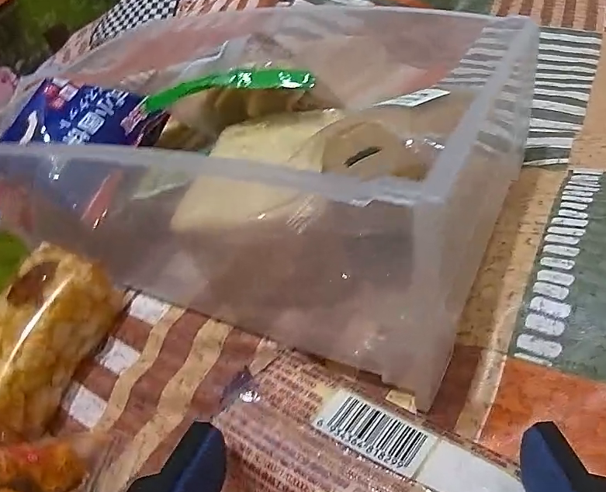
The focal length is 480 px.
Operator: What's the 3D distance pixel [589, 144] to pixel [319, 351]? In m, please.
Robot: About 0.187 meters, straight-line.
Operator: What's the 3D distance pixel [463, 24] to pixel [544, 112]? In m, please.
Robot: About 0.126 meters, straight-line.
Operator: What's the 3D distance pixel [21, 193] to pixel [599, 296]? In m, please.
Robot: About 0.240 meters, straight-line.
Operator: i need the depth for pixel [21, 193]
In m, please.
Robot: The depth is 0.195 meters.
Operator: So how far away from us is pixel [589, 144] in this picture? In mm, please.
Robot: Pixel [589, 144] sits about 223 millimeters away.
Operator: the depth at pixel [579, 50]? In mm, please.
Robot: 365 millimeters or so.
